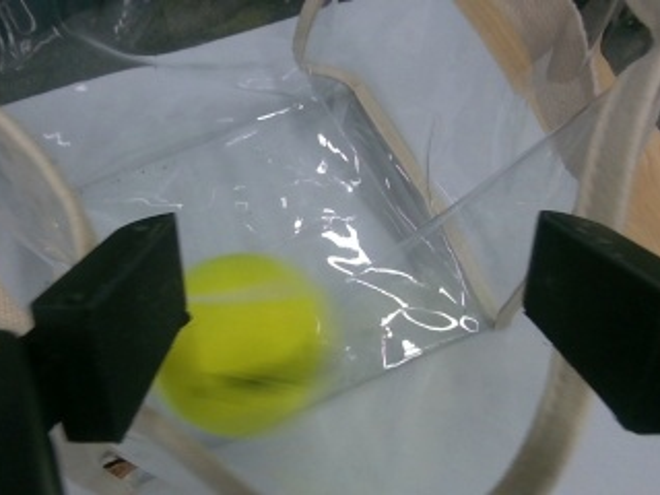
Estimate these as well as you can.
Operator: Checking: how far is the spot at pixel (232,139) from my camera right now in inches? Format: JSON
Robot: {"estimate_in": 13.1}
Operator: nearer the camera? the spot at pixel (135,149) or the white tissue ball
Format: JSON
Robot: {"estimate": null}
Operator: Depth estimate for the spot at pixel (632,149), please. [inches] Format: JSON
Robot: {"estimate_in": 3.8}
